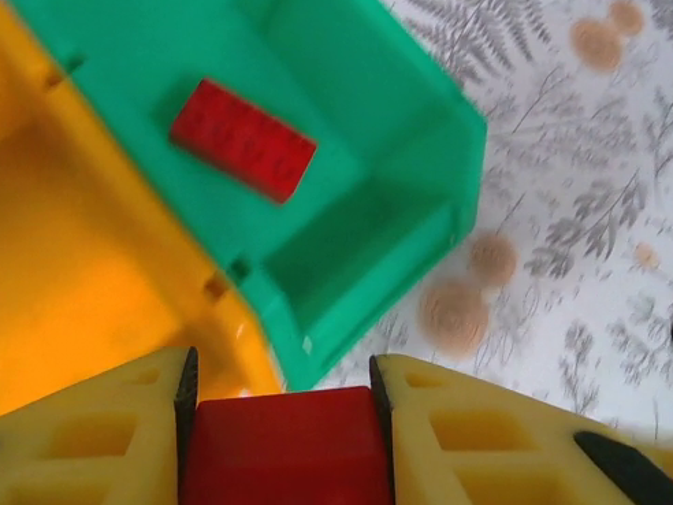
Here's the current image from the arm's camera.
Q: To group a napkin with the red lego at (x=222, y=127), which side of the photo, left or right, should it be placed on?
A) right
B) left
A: B
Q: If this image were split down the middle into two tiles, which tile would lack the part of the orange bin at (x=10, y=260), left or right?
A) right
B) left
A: A
